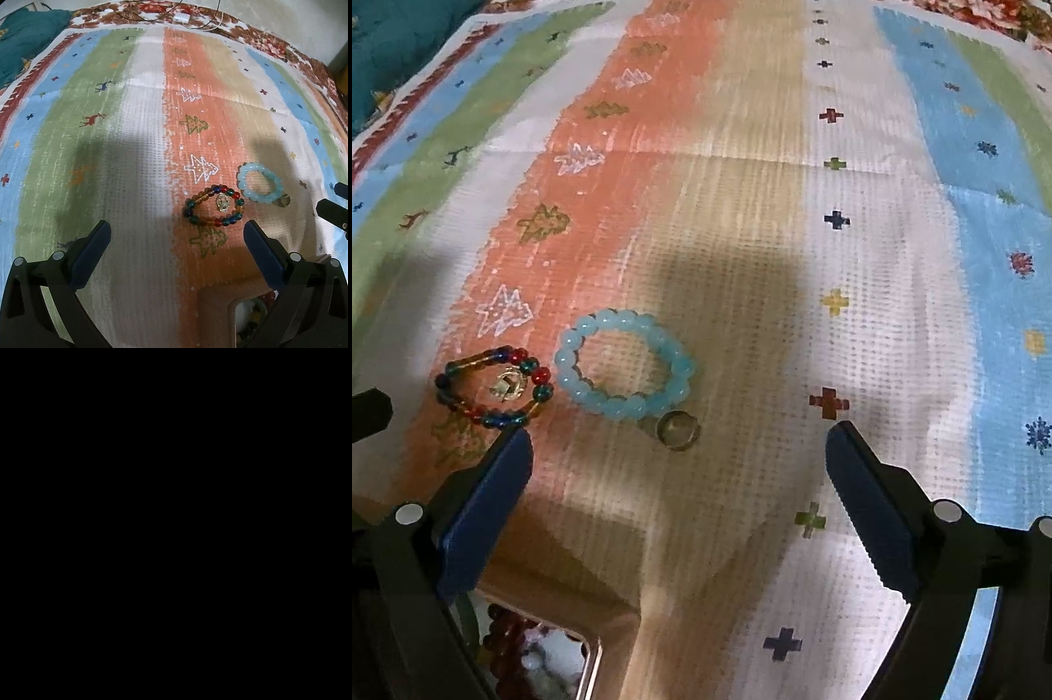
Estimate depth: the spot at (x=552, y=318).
0.222 m.
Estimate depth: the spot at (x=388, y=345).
0.222 m.
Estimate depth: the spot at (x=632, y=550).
0.170 m.
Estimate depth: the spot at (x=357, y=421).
0.116 m.
